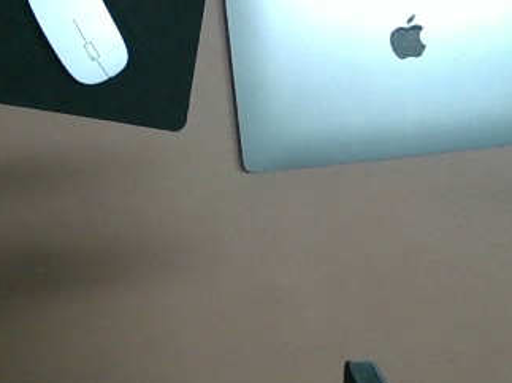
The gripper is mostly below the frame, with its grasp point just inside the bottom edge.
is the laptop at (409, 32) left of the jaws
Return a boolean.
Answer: false
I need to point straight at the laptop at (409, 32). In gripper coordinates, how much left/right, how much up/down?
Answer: right 18.7 centimeters, up 12.8 centimeters
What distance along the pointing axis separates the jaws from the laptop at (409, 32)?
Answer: 38.0 centimeters
